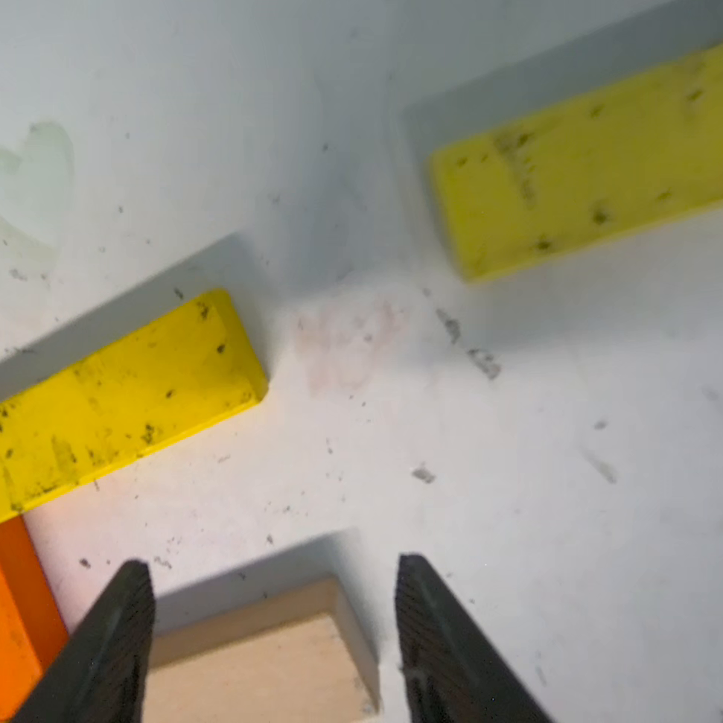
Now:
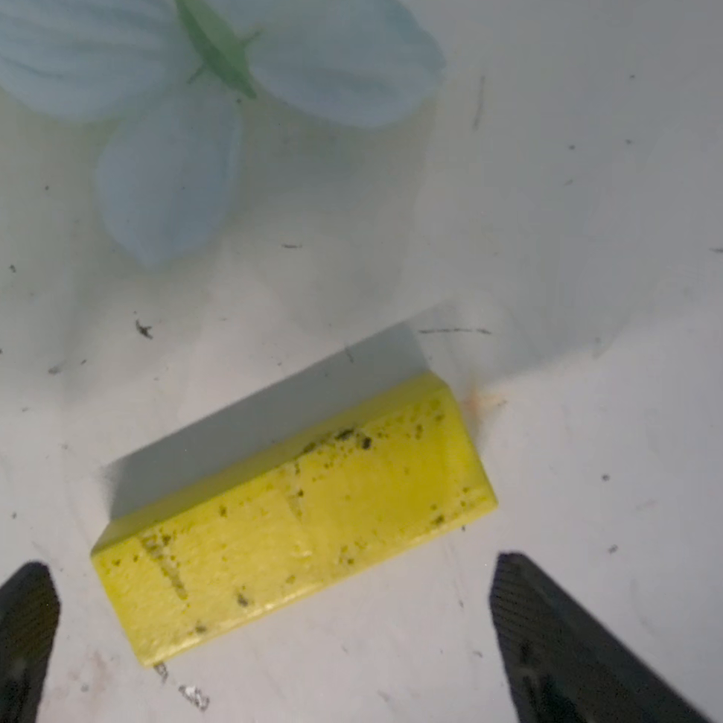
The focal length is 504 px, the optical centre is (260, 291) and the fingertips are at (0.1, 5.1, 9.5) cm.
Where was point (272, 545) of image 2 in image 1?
[647, 154]
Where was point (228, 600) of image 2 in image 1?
[583, 214]
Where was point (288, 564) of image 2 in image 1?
[664, 178]
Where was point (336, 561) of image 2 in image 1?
out of view
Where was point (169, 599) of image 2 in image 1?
[514, 208]
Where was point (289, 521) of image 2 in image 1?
[674, 127]
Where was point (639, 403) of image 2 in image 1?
out of view
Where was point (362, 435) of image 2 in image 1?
out of view
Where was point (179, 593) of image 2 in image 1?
[527, 202]
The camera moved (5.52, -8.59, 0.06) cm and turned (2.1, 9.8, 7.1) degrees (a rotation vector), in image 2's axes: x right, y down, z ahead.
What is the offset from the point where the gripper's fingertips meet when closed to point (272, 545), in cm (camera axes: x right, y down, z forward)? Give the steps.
Match in image 1: (647, 154)
Lens distortion: small
Without the rotation = (647, 154) rotated by (-2.1, -9.8, -7.1) degrees = (506, 150)
Disparity in y = 150 - 545 = -395 px
Pixels from centre = 150 - 291 = -141 px
Depth = (focal length × move down - pixels from centre × move ahead) / disparity = (504 × (-8.59) - (-141) × 0.06) / (-395) = (-4329.36 - (-8.46)) / (-395) = -4320.9 / (-395) = 10.9 cm
Right of the camera ≈ 0.2 cm
Down from the camera ≈ 5.1 cm
Offset = (right, down, depth) - fingertips = (0.2, 5.1, 10.9) - (0.1, 5.1, 9.5) = (0.1, 0.0, 1.4) cm
Would closing now pinch that exact spot? maybe
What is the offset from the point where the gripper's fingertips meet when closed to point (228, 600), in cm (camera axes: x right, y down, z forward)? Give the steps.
Match in image 1: (583, 214)
Lens distortion: small
Without the rotation = (583, 214) rotated by (-2.1, -9.8, -7.1) degrees = (462, 208)
Disparity in y = 208 - 600 = -392 px
Pixels from centre = 208 - 291 = -83 px
Depth = (focal length × move down - pixels from centre × move ahead) / disparity = (504 × (-8.59) - (-83) × 0.06) / (-392) = (-4329.36 - (-4.98)) / (-392) = -4324.38 / (-392) = 11.0 cm
Right of the camera ≈ -0.7 cm
Down from the camera ≈ 6.3 cm
Offset = (right, down, depth) - fingertips = (-0.7, 6.3, 11.0) - (0.1, 5.1, 9.5) = (-0.8, 1.2, 1.5) cm
Would closing now pinch that exact spot? maybe
